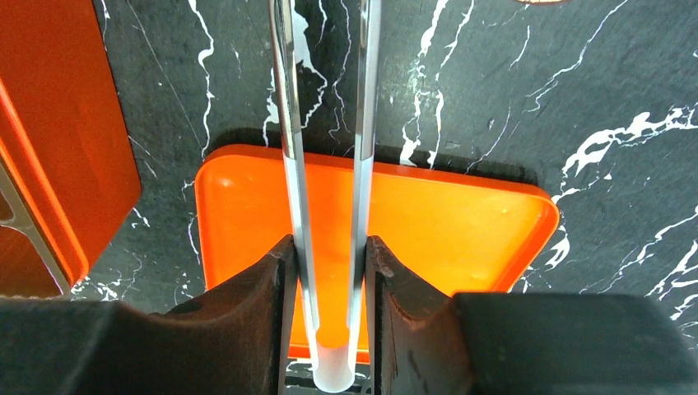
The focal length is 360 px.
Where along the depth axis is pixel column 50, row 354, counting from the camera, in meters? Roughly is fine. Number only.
0.03
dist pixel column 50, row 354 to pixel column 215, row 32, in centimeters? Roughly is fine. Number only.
14
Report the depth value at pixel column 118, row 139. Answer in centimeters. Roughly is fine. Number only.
16
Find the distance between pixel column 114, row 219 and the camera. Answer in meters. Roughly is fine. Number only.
0.16
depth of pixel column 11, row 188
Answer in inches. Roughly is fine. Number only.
4
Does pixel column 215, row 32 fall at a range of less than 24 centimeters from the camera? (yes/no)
Yes.
